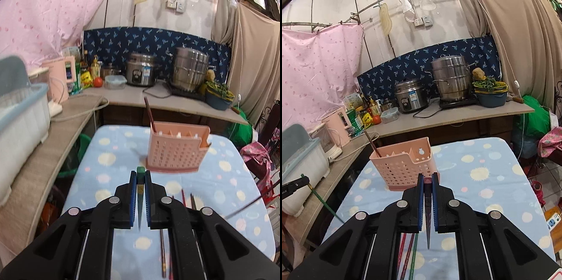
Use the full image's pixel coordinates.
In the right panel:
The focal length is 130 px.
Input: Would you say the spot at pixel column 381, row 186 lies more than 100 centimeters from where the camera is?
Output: No.
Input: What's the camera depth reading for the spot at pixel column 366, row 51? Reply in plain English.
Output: The camera is 119 centimeters from the spot at pixel column 366, row 51.
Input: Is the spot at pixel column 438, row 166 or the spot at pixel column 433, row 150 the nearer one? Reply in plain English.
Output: Looks like the spot at pixel column 438, row 166.
